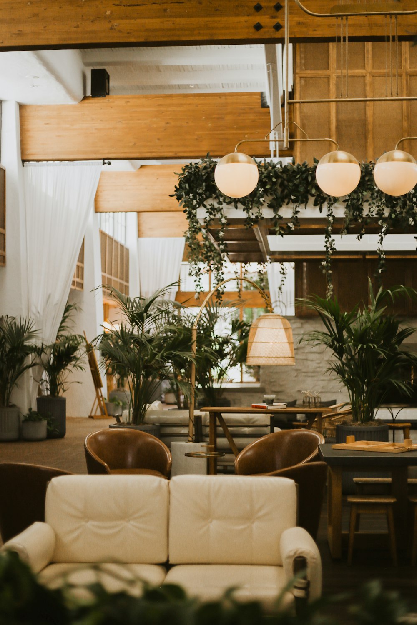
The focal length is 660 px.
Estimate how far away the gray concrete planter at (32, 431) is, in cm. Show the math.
Opposite edges: (21, 430), (46, 430)
Real size ≈ 38.9 cm
Size in pixels = 46 - 21 = 25 px
Distance = focal length · real size / size in pixels = 660 · 38.9 / 25 = 1027.0 cm
